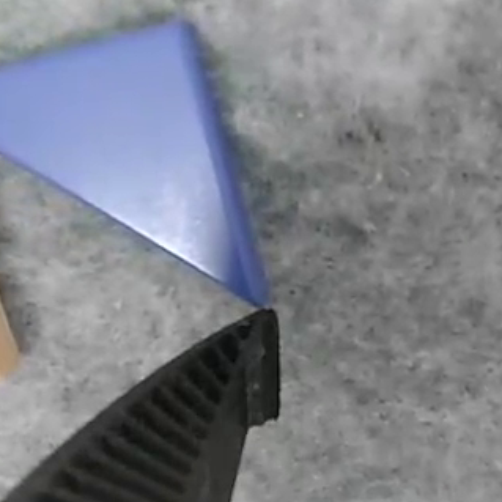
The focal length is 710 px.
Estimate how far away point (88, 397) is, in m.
0.134
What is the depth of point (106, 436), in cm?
9.3
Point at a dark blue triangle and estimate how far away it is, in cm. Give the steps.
Location: (112, 134)
Opposite edges: (87, 202), (190, 27)
Size in pixels = sqrt((190 - 87)^2 + (202 - 27)^2) = 203 px
Real size ≈ 3.4 cm
Distance = focal length * real size / size in pixels = 710 * 3.4 / 203 = 11.9 cm
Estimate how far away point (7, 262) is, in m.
0.130
